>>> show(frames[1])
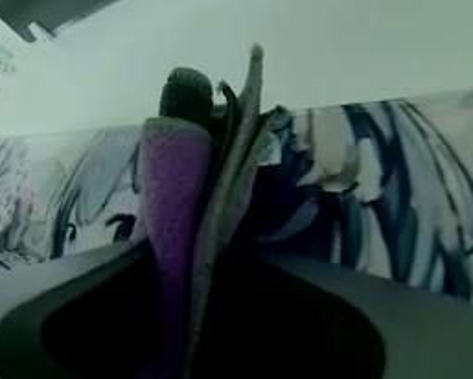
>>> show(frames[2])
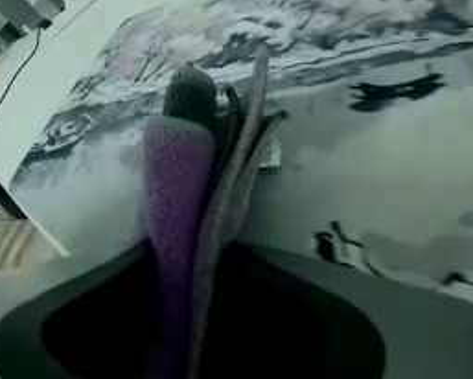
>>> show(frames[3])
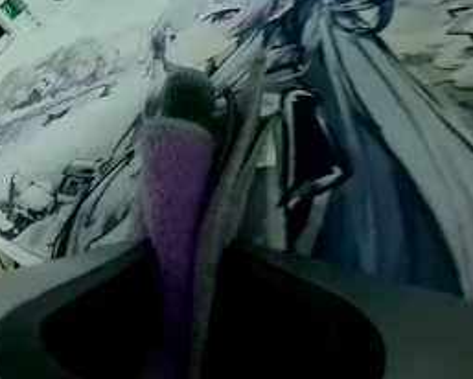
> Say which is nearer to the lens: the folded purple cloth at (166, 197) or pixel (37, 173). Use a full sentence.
Between pixel (37, 173) and the folded purple cloth at (166, 197), the nearer to the camera turns out to be the folded purple cloth at (166, 197).
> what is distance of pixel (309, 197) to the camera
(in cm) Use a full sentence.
Pixel (309, 197) has a depth from the camera of 12.7 centimetres.
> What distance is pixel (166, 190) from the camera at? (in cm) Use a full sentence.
The camera sees pixel (166, 190) at a depth of 9.6 centimetres.
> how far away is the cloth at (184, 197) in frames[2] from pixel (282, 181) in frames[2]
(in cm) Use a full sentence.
distance from pixel (282, 181) in frames[2] to the cloth at (184, 197) in frames[2] is roughly 5.3 centimetres
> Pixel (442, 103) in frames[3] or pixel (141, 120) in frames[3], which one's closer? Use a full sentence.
Pixel (141, 120) in frames[3] and pixel (442, 103) in frames[3] differ in depth, and the closer of them is pixel (442, 103) in frames[3].
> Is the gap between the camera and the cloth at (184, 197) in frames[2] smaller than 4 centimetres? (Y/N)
N
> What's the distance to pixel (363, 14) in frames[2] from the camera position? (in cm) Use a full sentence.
The distance between the lens and pixel (363, 14) in frames[2] is 14.6 centimetres.
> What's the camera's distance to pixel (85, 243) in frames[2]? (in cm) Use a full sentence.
The camera is separated from pixel (85, 243) in frames[2] by 17.2 centimetres.
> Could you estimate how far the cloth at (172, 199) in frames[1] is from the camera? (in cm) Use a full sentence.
Along the camera's viewing axis, the cloth at (172, 199) in frames[1] is 9.4 centimetres out.
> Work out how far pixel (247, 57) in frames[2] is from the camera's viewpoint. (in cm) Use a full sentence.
The depth at pixel (247, 57) in frames[2] is 17.8 centimetres.
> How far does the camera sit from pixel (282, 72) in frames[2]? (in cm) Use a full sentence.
The distance between the lens and pixel (282, 72) in frames[2] is 15.8 centimetres.
